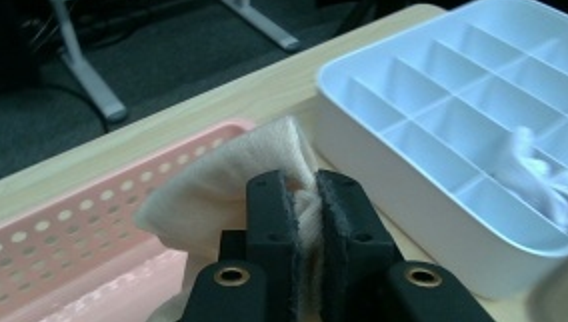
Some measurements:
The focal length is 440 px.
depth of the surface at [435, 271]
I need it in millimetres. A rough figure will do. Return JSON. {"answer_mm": 74}
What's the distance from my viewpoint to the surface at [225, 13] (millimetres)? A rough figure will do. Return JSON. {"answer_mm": 1928}
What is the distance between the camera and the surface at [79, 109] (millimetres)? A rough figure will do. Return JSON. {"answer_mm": 1450}
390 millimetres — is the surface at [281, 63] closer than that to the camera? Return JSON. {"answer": false}
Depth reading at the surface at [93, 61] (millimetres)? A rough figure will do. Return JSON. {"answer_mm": 1648}
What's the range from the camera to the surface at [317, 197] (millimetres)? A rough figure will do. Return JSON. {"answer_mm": 103}
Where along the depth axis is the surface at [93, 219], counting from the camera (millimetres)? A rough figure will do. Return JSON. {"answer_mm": 297}
